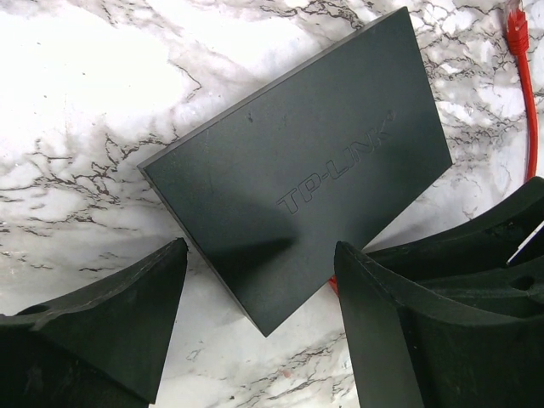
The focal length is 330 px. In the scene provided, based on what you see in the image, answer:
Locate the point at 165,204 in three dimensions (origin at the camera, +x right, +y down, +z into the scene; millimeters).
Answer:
(-46, -2, 140)

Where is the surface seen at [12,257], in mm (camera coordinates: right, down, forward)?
(-104, 19, 130)

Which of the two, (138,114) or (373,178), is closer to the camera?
(138,114)

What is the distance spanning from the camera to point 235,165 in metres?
0.140

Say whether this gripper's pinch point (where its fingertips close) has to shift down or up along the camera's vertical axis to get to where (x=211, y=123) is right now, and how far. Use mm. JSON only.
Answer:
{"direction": "up", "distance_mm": 53}

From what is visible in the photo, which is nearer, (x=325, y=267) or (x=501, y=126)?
(x=325, y=267)

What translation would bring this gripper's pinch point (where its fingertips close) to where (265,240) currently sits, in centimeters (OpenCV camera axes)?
(0.2, -0.4, 0.3)

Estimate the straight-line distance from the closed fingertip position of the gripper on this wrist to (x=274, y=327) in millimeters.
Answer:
43

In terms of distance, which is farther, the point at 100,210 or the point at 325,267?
the point at 325,267

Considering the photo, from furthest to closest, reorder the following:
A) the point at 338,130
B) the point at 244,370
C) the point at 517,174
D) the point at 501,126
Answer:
the point at 517,174 → the point at 501,126 → the point at 244,370 → the point at 338,130

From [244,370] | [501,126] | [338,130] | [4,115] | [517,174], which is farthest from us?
[517,174]

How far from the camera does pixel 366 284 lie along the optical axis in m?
0.101

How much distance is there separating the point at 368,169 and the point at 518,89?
20.4 cm

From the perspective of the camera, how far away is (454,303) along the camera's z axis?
0.080 meters

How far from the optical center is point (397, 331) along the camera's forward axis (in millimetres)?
76

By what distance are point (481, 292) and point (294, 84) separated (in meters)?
0.126

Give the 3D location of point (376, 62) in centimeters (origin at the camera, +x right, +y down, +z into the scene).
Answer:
(5.1, -7.3, 16.7)

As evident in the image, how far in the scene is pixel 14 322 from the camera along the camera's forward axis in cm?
6.1

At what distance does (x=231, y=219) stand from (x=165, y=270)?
3.5 cm

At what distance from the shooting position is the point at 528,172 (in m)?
0.304

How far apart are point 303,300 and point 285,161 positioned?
0.234ft

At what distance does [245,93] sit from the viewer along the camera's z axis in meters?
0.165

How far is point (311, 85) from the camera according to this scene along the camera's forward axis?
151 millimetres

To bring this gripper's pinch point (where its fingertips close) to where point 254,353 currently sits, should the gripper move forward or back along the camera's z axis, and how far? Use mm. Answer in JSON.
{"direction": "forward", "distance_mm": 42}

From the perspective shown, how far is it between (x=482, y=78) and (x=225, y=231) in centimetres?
23.8

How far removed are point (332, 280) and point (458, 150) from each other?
0.472ft

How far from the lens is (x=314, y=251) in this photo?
0.167 meters
